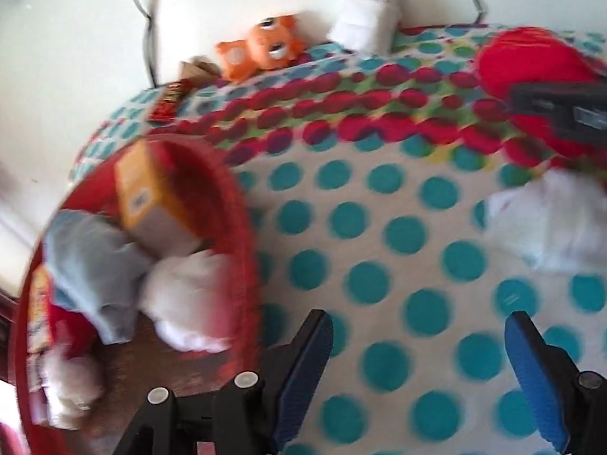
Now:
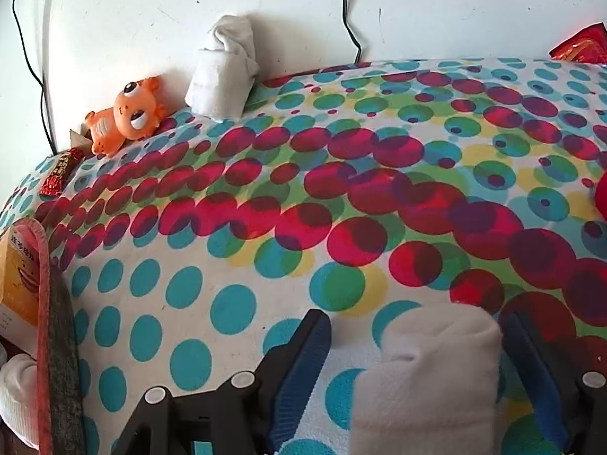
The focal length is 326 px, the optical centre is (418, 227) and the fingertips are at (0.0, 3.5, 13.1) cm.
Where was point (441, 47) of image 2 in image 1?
[543, 19]
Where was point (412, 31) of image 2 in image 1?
[522, 4]
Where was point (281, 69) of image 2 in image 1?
[414, 21]
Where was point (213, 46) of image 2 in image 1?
out of view
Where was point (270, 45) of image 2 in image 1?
[406, 1]
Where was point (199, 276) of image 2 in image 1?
[399, 171]
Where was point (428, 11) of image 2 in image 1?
out of view
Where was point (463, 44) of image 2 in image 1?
[559, 18]
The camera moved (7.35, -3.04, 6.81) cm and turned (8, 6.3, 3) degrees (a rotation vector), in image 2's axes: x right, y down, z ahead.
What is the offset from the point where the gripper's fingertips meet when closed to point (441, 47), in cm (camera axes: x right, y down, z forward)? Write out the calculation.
In image 1: (543, 19)
Lens distortion: too large to triangulate
Depth by eye ~ 27.6 cm
Right of the camera ~ 2.2 cm
Down from the camera ~ -17.1 cm
From the fingertips = (right, down, depth) - fingertips = (2.2, -17.1, 27.6) - (0.0, 3.5, 13.1) = (2.2, -20.6, 14.5) cm
Would closing now pinch that exact spot? no
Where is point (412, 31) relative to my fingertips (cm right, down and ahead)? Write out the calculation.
In image 1: (522, 4)
Lens distortion: too large to triangulate
Depth by eye ~ 25.6 cm
Right of the camera ~ -0.5 cm
Down from the camera ~ -17.7 cm
From the fingertips = (right, down, depth) - fingertips = (-0.5, -17.7, 25.6) - (0.0, 3.5, 13.1) = (-0.5, -21.2, 12.5) cm
Would closing now pinch that exact spot? no
